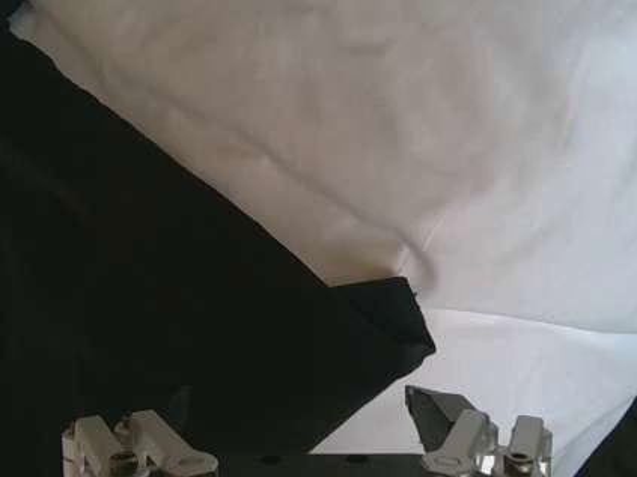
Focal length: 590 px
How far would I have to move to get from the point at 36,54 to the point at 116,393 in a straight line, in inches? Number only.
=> 8
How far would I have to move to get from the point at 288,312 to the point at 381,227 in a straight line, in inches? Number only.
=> 2
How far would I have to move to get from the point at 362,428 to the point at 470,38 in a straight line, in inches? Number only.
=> 7
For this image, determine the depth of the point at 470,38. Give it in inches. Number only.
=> 10
